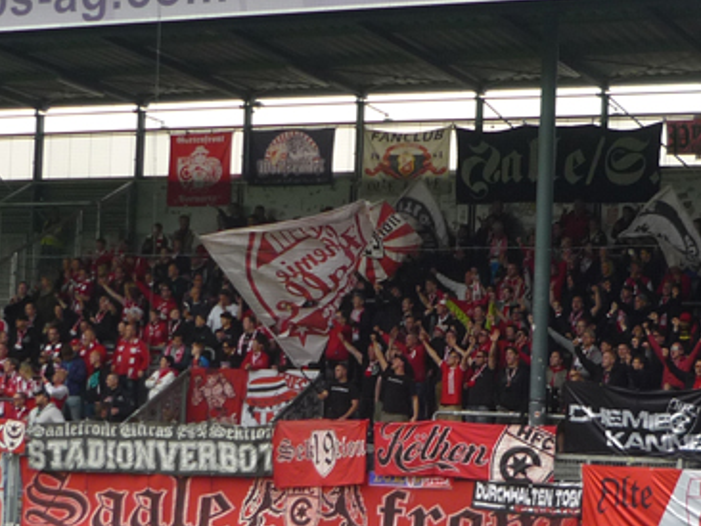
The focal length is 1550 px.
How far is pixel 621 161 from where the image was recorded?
2965 centimetres

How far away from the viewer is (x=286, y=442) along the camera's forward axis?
80.3 feet

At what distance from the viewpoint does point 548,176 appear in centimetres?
2519

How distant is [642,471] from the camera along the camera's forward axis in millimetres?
21905

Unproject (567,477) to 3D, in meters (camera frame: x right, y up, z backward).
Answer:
(3.30, -3.25, -23.29)

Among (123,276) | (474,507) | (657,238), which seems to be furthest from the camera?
(123,276)

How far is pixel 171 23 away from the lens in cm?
2661

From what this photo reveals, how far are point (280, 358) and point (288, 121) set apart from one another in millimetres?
8245

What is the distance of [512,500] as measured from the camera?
2271 centimetres

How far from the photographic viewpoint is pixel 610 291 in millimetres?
27697

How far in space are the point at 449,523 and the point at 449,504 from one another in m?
0.29

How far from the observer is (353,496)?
23.8 m

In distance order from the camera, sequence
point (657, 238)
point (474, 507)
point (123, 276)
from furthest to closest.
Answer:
point (123, 276)
point (657, 238)
point (474, 507)

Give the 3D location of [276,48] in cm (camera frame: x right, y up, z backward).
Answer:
(-146, 423, -3111)

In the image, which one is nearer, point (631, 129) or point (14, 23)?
point (14, 23)

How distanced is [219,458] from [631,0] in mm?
9886

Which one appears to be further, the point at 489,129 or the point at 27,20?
the point at 489,129

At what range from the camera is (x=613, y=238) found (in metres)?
29.7

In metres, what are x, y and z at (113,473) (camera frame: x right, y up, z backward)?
(-3.99, -3.56, -26.05)

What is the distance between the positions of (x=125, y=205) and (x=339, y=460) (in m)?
15.8

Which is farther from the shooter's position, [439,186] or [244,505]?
[439,186]

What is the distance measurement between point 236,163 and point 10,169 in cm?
644

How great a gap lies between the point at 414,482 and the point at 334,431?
1565 mm
